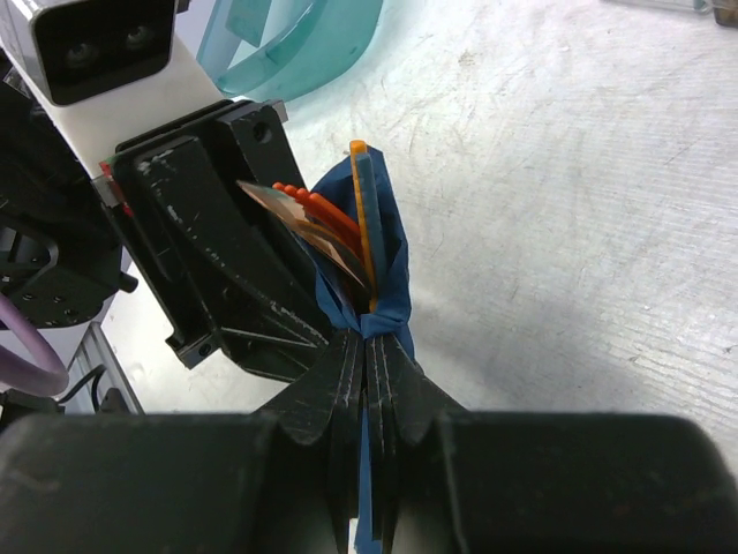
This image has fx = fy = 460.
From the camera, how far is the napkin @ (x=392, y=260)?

Somewhere near 133 mm.

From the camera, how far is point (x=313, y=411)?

The depth is 79 mm.

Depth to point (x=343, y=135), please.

434 mm from the camera.

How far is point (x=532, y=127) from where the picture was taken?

Roughly 295 mm.

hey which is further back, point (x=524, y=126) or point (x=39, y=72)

The farther one is point (x=524, y=126).

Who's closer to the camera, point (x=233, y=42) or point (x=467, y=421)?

point (x=467, y=421)

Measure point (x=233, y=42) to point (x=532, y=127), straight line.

roughly 432 mm

